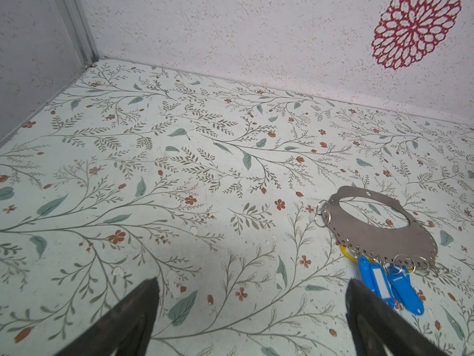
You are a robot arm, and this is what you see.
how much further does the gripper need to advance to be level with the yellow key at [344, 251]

Something like 13.1 centimetres.

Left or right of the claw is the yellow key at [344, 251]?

right

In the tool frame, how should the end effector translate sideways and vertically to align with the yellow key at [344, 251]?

Move 12.7 centimetres to the right and 11.4 centimetres down.

